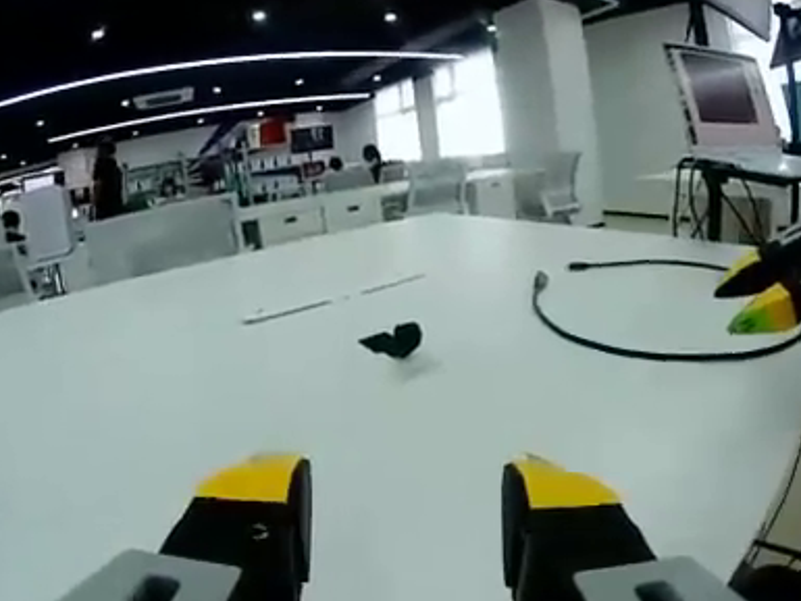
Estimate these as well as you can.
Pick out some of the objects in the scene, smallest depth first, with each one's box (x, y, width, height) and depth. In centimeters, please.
- black plastic part: [360, 322, 62, 38], 40.9 cm
- office chair: [408, 160, 58, 56], 283.1 cm
- office chair: [541, 152, 39, 73], 350.2 cm
- black monitor: [291, 125, 44, 29], 529.9 cm

